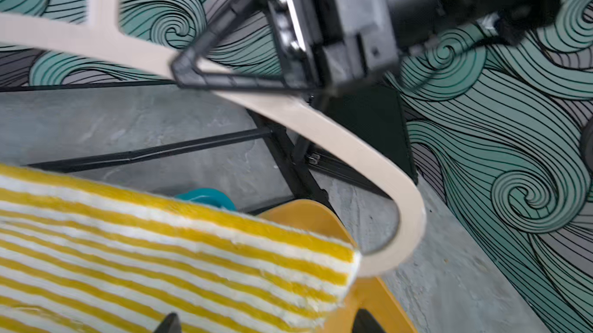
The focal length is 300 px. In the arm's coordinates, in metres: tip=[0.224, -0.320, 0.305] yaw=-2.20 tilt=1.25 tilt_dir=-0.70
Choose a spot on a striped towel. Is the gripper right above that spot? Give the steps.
Striped towel: pixel (80, 271)
Spot straight below the gripper: below the picture
Error right in the picture ~ -0.097 m
Error up in the picture ~ 0.050 m
Picture right, in the arm's axes = (cos(yaw), sin(yaw)) = (cos(-2.20), sin(-2.20)) = (-0.589, -0.808)
Picture up, in the arm's axes = (-sin(yaw), cos(yaw)) = (0.808, -0.589)
Move = error right * picture right + error up * picture up = -0.097 * (-0.589, -0.808) + 0.050 * (0.808, -0.589) = (0.098, 0.049) m
Goal = tip + move = (0.224, -0.320) + (0.098, 0.049) = (0.322, -0.271) m
Distance to move = sqrt(0.098**2 + 0.049**2) = 0.110 m
Lined up (within 0.02 m)? 0.110 >= 0.02, so no
